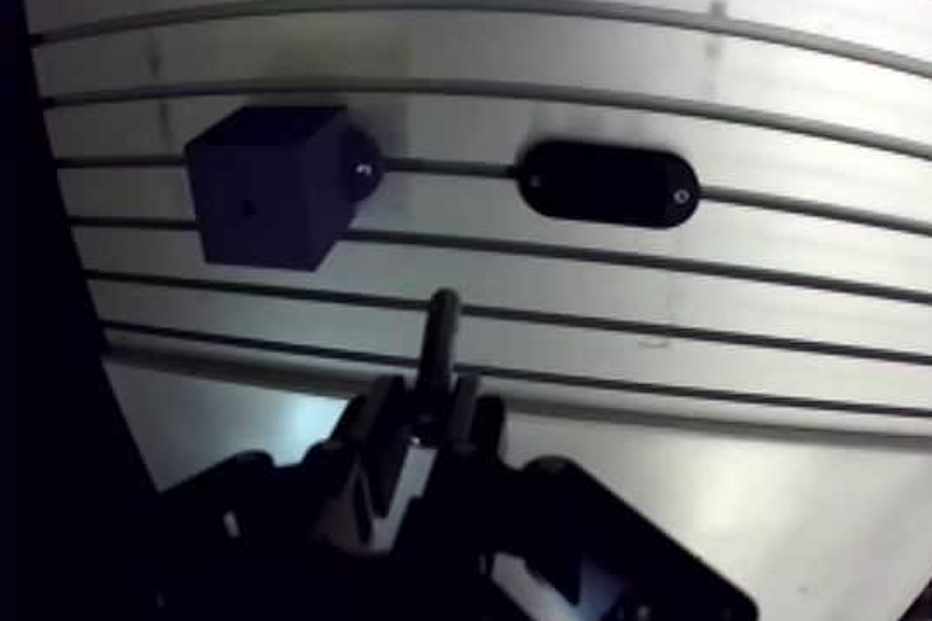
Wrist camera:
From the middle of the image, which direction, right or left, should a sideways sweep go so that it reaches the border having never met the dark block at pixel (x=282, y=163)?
right
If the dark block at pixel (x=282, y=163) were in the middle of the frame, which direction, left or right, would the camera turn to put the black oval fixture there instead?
right
